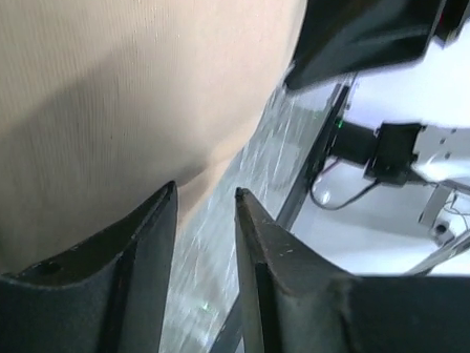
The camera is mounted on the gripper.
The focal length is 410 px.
With a tolerance of 50 millimetres, is the gripper pointed at the tan t-shirt at x=95, y=49? (Y/N)

N

Give me the depth of the tan t-shirt at x=95, y=49. Measure in millimetres.

102

